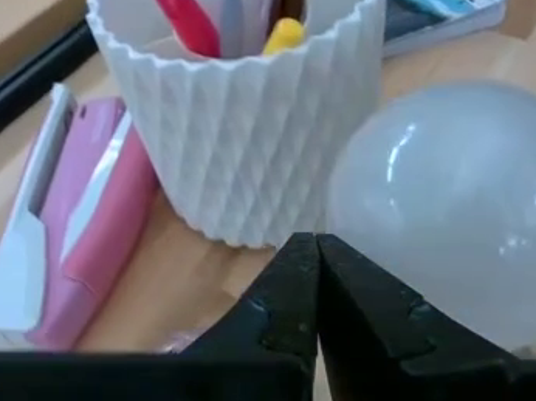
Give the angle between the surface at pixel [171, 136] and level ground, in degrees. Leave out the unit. 90
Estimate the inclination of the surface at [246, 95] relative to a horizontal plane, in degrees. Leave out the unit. 87
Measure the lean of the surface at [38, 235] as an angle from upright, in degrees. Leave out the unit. 69
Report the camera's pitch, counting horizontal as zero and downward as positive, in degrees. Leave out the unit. 54
